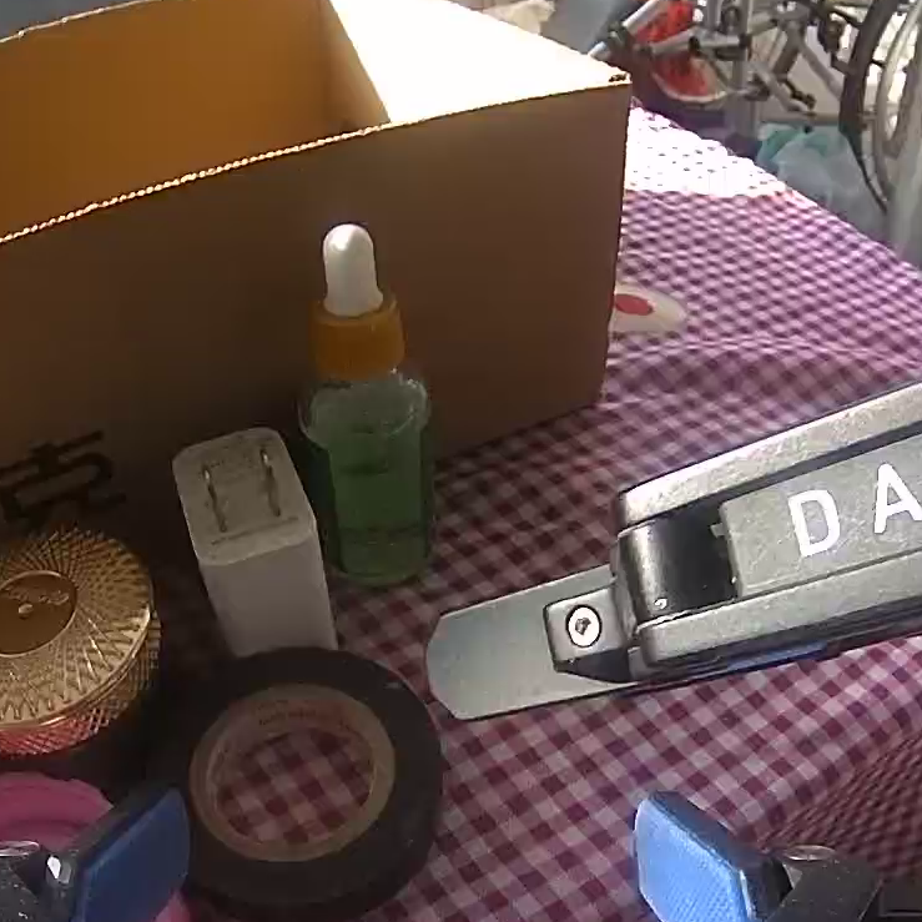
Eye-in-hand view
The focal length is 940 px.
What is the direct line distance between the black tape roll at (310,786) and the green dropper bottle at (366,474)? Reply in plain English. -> Close to 7.2 centimetres.
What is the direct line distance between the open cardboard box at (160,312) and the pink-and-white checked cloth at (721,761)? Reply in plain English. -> Close to 16.2 centimetres.
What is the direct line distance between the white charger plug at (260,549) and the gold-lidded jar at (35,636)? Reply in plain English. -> Close to 5.1 centimetres.
